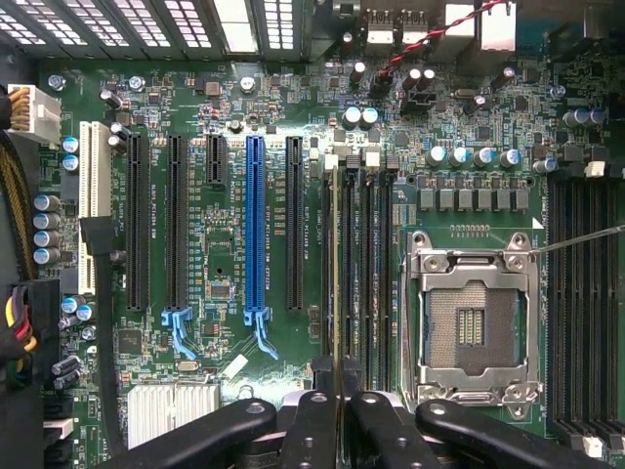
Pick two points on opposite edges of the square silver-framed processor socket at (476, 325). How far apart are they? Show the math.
True span: about 7.5 cm
Opposite edges: (402, 324), (537, 326)
Apparent span = sqrt((537 - 402)^2 + (326 - 324)^2) = 135 px
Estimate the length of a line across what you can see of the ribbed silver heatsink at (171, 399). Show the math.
True span: about 4.4 cm
Opposite edges: (127, 419), (209, 383)
Apparent span = sqrt((209 - 127)^2 + (419 - 383)^2) = 90 px
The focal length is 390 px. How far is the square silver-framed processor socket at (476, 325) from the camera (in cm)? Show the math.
Distance = focal length * true span / apparent span = 390 * 7.5 / 135 = 21.7 cm
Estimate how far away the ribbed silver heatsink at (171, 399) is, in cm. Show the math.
Distance = focal length * true span / apparent span = 390 * 4.4 / 90 = 19.1 cm
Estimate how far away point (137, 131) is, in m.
0.204
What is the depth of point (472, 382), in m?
0.204
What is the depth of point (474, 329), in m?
0.206
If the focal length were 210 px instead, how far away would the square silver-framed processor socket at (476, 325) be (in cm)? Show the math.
Distance = focal length * true span / apparent span = 210 * 7.5 / 135 = 11.7 cm
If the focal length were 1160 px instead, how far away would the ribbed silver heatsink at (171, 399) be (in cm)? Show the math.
Distance = focal length * true span / apparent span = 1160 * 4.4 / 90 = 56.7 cm
